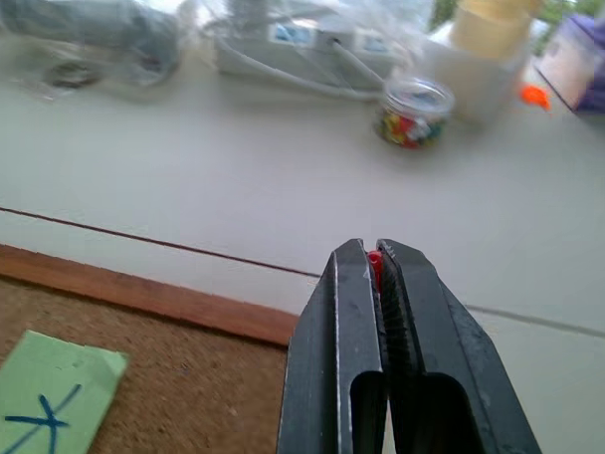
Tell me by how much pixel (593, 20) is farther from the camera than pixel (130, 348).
My estimate is 177 millimeters.
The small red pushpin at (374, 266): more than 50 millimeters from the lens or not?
Yep.
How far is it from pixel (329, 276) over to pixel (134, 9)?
roughly 354 millimeters
